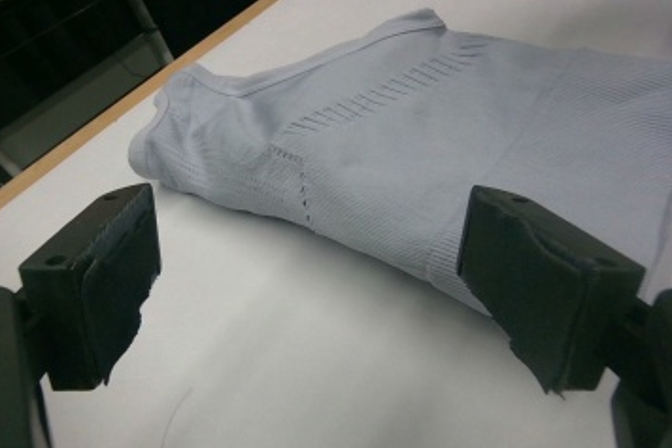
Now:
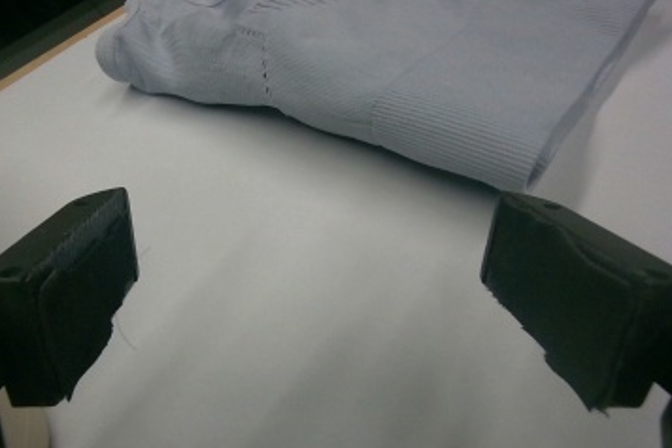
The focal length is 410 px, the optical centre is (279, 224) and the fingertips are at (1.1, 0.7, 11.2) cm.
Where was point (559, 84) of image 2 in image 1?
[633, 214]
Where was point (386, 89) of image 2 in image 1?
[440, 237]
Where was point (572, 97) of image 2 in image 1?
[654, 228]
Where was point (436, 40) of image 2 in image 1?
[486, 160]
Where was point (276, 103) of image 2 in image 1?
[317, 229]
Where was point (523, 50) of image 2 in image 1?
[584, 169]
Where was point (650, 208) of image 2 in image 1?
out of view
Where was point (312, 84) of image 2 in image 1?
[357, 221]
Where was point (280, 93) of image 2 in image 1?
[322, 224]
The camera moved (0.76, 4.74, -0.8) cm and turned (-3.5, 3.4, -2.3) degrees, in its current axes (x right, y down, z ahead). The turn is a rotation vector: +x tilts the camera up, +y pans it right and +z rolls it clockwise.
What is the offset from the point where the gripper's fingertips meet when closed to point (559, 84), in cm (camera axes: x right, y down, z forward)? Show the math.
Match in image 1: (633, 214)
Lens distortion: small
Without the rotation = (633, 214) rotated by (3.5, -3.4, 2.3) degrees = (594, 203)
Shift in y = 203 - 84 = 119 px
Pixels from centre = 203 - 224 = -21 px
Depth = (focal length * move down - pixels from centre * move ahead) / shift = (410 * 4.74 - (-21) * (-0.8)) / 119 = (1943.4 - 16.8) / 119 = 1926.6 / 119 = 16.2 cm
Right of the camera = (x - centre x) * depth / focal length = (559 - 279) * 16.2 / 410 = 11.1 cm
Down from the camera = (y - centre y) * depth / focal length = (84 - 224) * 16.2 / 410 = -5.5 cm
From the fingertips = (right, down, depth) - fingertips = (11.1, -5.5, 16.2) - (1.1, 0.7, 11.2) = (10.0, -6.2, 5.0) cm
If I closed now, would that point be between the fingertips? no
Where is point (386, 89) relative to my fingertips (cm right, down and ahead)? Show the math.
Match in image 1: (440, 237)
Lens distortion: small
Without the rotation = (440, 237) rotated by (3.5, -3.4, 2.3) degrees = (412, 218)
Shift in y = 218 - 89 = 129 px
Pixels from centre = 218 - 224 = -6 px
Depth = (focal length * move down - pixels from centre * move ahead) / shift = (410 * 4.74 - (-6) * (-0.8)) / 129 = (1943.4 - 4.8) / 129 = 1938.6 / 129 = 15.0 cm
Right of the camera = (x - centre x) * depth / focal length = (386 - 279) * 15.0 / 410 = 3.9 cm
Down from the camera = (y - centre y) * depth / focal length = (89 - 224) * 15.0 / 410 = -4.9 cm
From the fingertips = (right, down, depth) - fingertips = (3.9, -4.9, 15.0) - (1.1, 0.7, 11.2) = (2.8, -5.6, 3.8) cm
If I closed now, would that point be between the fingertips? no
